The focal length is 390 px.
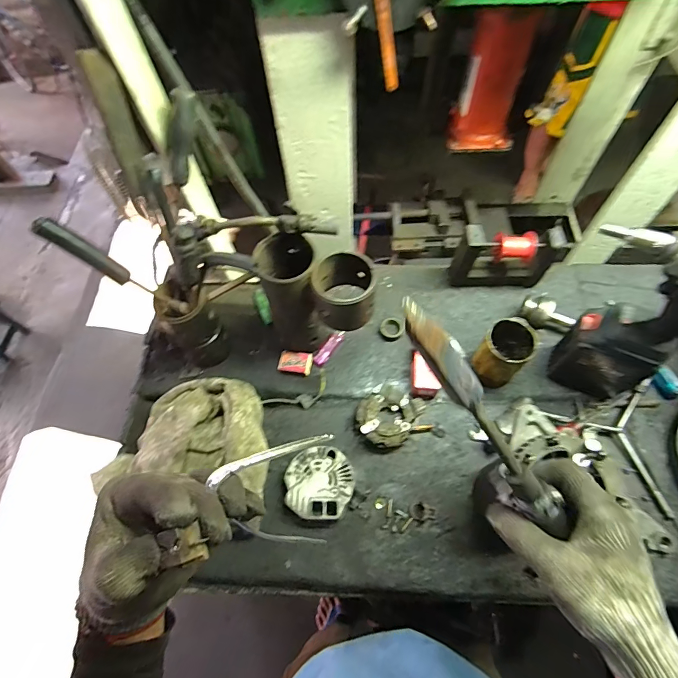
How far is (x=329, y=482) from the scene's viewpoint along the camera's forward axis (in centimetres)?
60.8

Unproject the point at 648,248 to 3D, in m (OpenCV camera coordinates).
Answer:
(0.348, -0.102, 0.439)

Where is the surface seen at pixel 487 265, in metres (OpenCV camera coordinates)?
(0.279, -0.139, 0.737)

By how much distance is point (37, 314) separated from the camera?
234.3cm

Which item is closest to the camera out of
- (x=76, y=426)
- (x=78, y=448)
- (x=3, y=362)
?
(x=78, y=448)

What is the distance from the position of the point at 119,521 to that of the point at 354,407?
0.457m

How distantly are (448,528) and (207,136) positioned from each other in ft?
2.211

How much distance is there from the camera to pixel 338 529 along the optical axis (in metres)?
0.605

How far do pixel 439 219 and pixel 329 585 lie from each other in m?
0.839

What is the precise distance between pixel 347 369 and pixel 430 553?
32.1 centimetres

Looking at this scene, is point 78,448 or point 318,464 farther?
point 78,448

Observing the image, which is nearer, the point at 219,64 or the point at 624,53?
the point at 624,53

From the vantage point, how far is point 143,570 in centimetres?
22.8

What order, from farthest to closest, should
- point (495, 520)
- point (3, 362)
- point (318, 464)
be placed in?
point (3, 362)
point (318, 464)
point (495, 520)

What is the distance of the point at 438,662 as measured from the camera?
1.397ft

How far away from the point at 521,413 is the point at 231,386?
0.427 metres

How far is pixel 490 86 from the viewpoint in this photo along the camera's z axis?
0.721m

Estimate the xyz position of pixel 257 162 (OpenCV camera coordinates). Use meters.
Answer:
(-0.438, -0.951, 2.103)

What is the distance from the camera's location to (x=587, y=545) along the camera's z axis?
0.284 m

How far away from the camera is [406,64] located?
1.713 m

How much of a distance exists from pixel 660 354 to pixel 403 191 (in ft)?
5.735

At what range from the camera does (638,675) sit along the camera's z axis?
10.10 inches

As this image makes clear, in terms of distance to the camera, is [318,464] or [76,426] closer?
[318,464]
